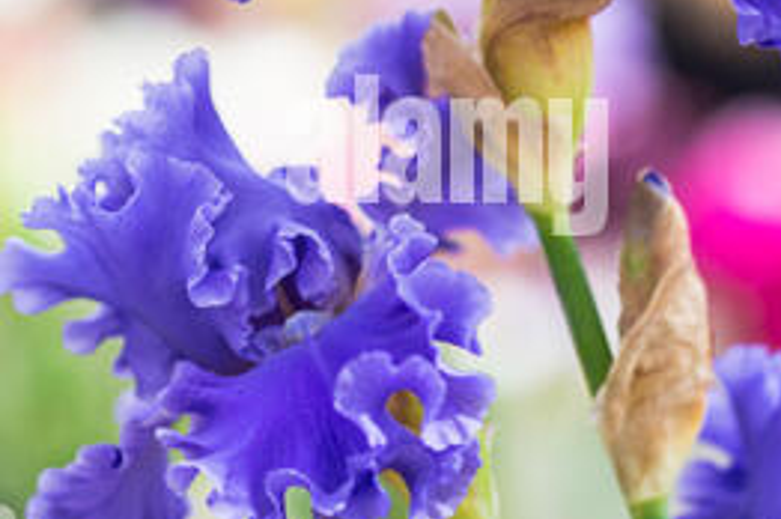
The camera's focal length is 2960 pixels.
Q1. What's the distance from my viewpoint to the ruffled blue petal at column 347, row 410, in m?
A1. 0.525 m

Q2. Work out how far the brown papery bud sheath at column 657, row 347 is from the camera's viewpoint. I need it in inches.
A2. 21.8 in

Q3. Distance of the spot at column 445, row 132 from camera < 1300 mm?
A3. yes

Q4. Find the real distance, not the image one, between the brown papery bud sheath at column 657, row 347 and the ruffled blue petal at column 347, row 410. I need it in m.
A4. 0.064 m

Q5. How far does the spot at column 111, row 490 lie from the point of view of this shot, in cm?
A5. 56.7 cm

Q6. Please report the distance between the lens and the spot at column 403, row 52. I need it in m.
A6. 0.595 m

